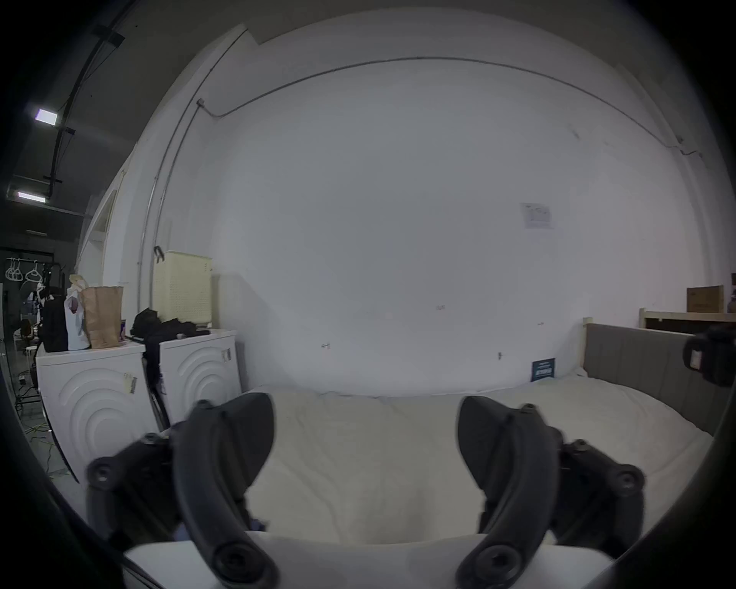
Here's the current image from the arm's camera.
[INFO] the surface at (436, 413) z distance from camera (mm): 822
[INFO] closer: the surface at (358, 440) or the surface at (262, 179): surface at (358, 440)
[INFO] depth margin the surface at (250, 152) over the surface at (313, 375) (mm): 188
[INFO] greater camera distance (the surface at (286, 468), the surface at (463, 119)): surface at (463, 119)
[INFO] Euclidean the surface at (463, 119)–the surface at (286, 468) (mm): 2027
